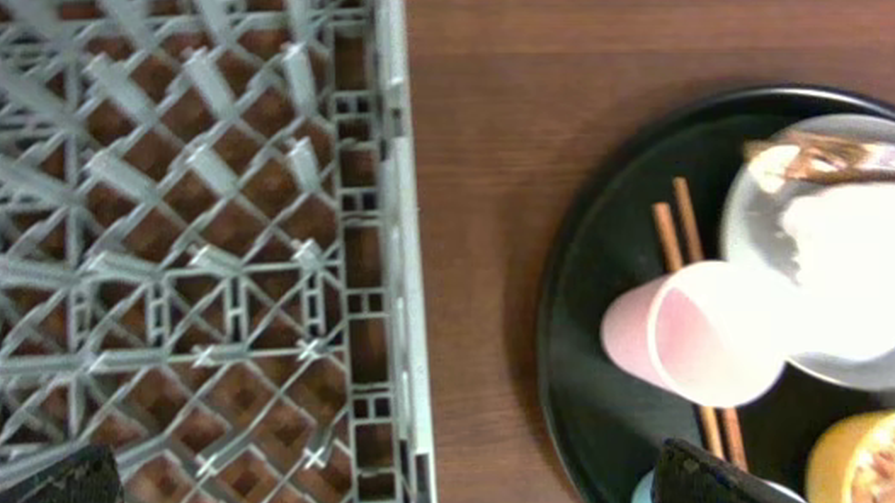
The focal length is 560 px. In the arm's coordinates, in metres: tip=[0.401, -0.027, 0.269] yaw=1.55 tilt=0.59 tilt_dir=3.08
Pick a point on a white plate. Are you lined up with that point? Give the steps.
White plate: pixel (758, 248)
Spot straight below the gripper: (376, 386)
Error right in the picture: about 0.265 m
Error up in the picture: about 0.096 m
Picture right, in the arm's axes = (cos(yaw), sin(yaw)) = (cos(1.55), sin(1.55)) = (0.021, 1.000)
Picture up, in the arm's axes = (-sin(yaw), cos(yaw)) = (-1.000, 0.021)
Move = error right * picture right + error up * picture up = 0.265 * (0.021, 1.000) + 0.096 * (-1.000, 0.021) = (-0.090, 0.267) m
Goal = tip + move = (0.401, -0.027) + (-0.090, 0.267) = (0.311, 0.240) m
Length of the move = sqrt((-0.090)^2 + 0.267^2) = 0.282 m
Lined up (within 0.02 m)? 0.282 >= 0.02, so no
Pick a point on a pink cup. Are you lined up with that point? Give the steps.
Pink cup: pixel (689, 327)
Spot straight below the gripper: (376, 386)
Error right in the picture: about 0.181 m
Error up in the picture: about 0.038 m
Picture right, in the arm's axes = (cos(yaw), sin(yaw)) = (cos(1.55), sin(1.55)) = (0.021, 1.000)
Picture up, in the arm's axes = (-sin(yaw), cos(yaw)) = (-1.000, 0.021)
Move = error right * picture right + error up * picture up = 0.181 * (0.021, 1.000) + 0.038 * (-1.000, 0.021) = (-0.034, 0.182) m
Goal = tip + move = (0.401, -0.027) + (-0.034, 0.182) = (0.367, 0.155) m
Length of the move = sqrt((-0.034)^2 + 0.182^2) = 0.185 m
Lined up (within 0.02 m)? 0.185 >= 0.02, so no
